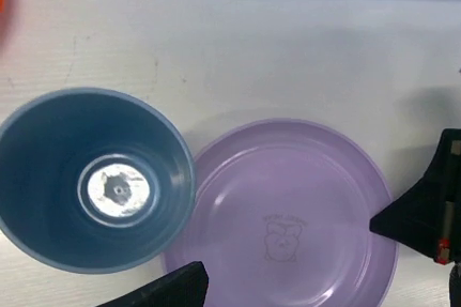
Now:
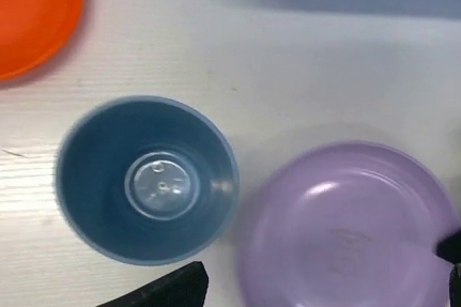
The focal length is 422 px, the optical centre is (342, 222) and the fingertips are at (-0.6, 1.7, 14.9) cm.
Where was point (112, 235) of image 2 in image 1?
[64, 246]
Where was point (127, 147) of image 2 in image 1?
[74, 149]
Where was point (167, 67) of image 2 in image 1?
[107, 61]
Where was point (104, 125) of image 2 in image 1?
[42, 125]
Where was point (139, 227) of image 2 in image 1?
[95, 236]
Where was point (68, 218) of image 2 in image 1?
[6, 231]
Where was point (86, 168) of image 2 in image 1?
[24, 174]
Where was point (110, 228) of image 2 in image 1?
[60, 239]
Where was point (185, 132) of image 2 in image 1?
[137, 130]
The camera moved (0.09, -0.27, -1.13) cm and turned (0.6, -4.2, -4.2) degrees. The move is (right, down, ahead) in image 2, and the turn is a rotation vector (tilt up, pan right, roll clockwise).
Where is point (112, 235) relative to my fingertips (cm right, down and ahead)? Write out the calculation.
Match in image 1: (64, 246)
Lens distortion: small
Without the rotation = (64, 246) rotated by (-0.6, 4.2, 4.2) degrees = (105, 231)
Shift in x = 105 - 112 = -7 px, too small to triangulate
Depth ≈ 24.2 cm
Right of the camera = (x - centre x) * depth / focal length = (112 - 342) * 24.2 / 422 = -13.2 cm
Down from the camera = (y - centre y) * depth / focal length = (235 - 222) * 24.2 / 422 = 0.7 cm
Offset = (right, down, depth) - fingertips = (-13.2, 0.7, 24.2) - (-0.6, 1.7, 14.9) = (-12.6, -1.0, 9.3) cm
Between the fingers? no
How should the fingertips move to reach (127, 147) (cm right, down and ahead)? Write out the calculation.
Match in image 1: (74, 149)
Lens distortion: small
Without the rotation = (74, 149) rotated by (-0.6, 4.2, 4.2) degrees = (122, 139)
Shift in y = 139 - 147 = -8 px, too small to triangulate
Depth ≈ 28.7 cm
Right of the camera = (x - centre x) * depth / focal length = (127 - 342) * 28.7 / 422 = -14.6 cm
Down from the camera = (y - centre y) * depth / focal length = (147 - 222) * 28.7 / 422 = -5.1 cm
Offset = (right, down, depth) - fingertips = (-14.6, -5.1, 28.7) - (-0.6, 1.7, 14.9) = (-14.0, -6.8, 13.8) cm
Between the fingers? no
